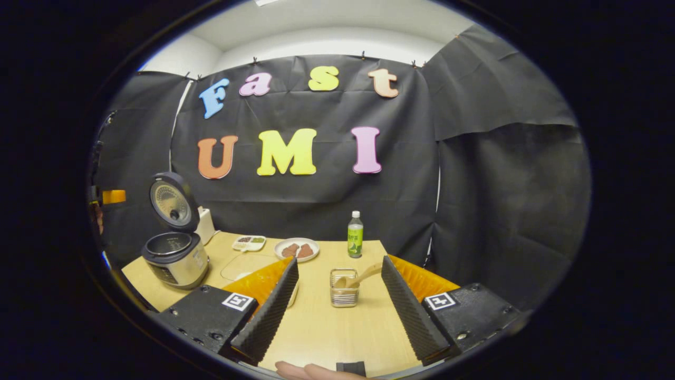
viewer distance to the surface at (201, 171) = 829 mm.
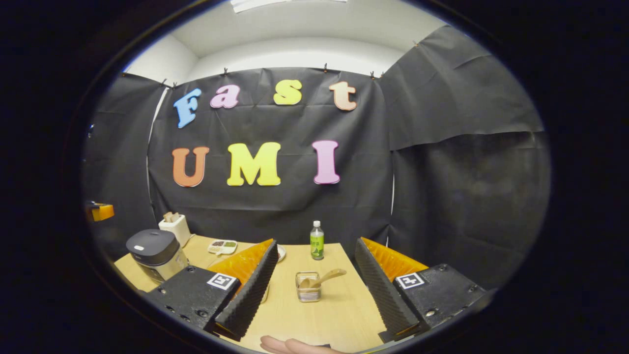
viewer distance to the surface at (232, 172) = 903 mm.
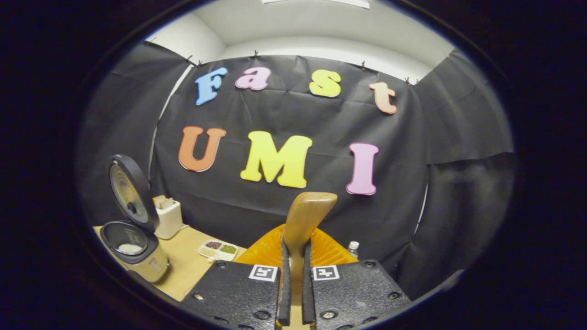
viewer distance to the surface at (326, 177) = 715 mm.
